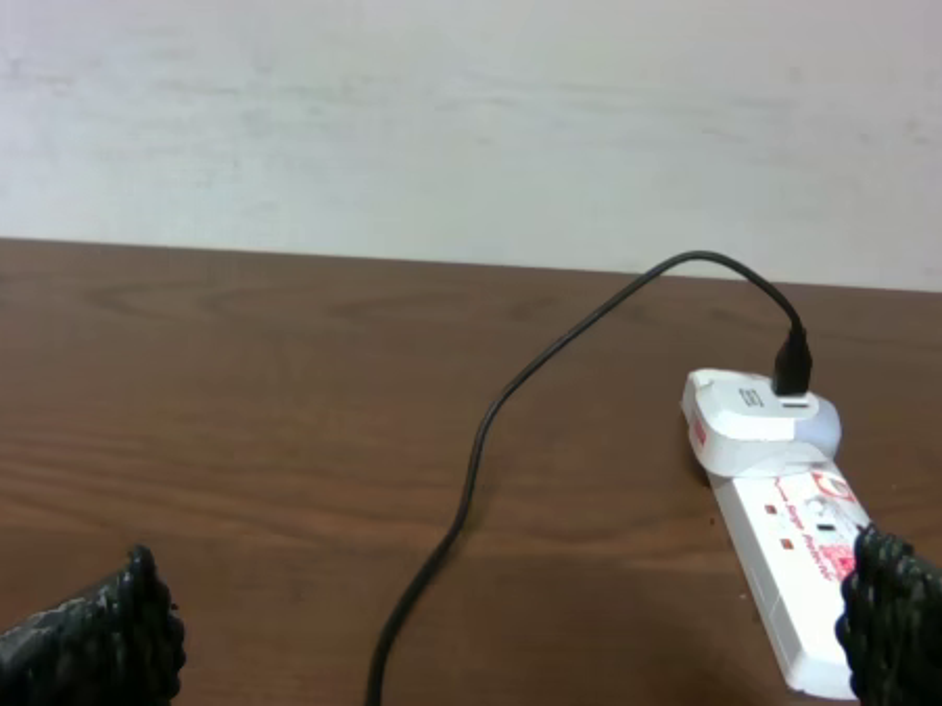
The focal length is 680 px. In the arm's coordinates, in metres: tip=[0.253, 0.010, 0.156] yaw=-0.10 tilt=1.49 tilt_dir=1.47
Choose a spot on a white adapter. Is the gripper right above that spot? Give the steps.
White adapter: pixel (763, 437)
Spot straight below the gripper: below the image
Error right in the image ~ 0.134 m
Error up in the image ~ 0.209 m
Image right, in the arm's axes = (cos(yaw), sin(yaw)) = (cos(-0.10), sin(-0.10)) = (0.995, -0.100)
Image up, in the arm's axes = (-sin(yaw), cos(yaw)) = (0.100, 0.995)
Move = error right * image right + error up * image up = 0.134 * (0.995, -0.100) + 0.209 * (0.100, 0.995) = (0.154, 0.195) m
Goal = tip + move = (0.253, 0.010) + (0.154, 0.195) = (0.407, 0.205) m
Distance to move = sqrt(0.154**2 + 0.195**2) = 0.248 m
Lined up (within 0.02 m)? 0.248 >= 0.02, so no
